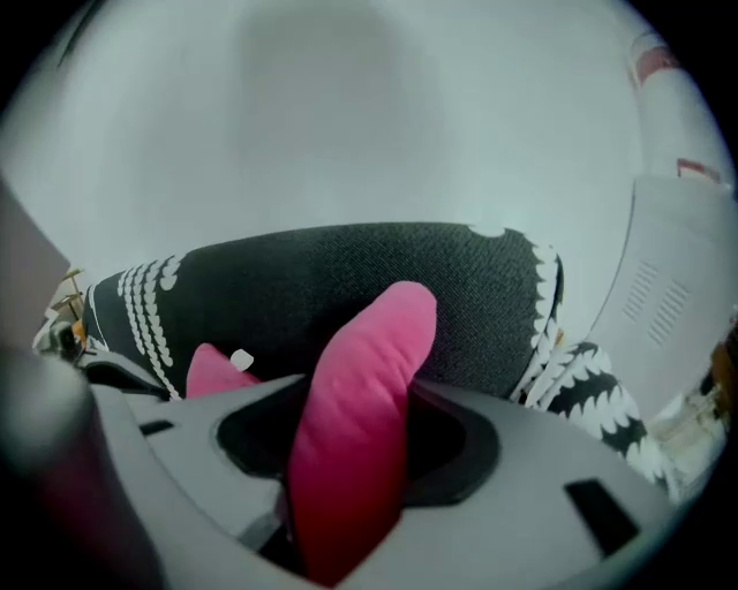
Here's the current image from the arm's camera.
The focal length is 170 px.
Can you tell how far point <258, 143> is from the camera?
~18cm

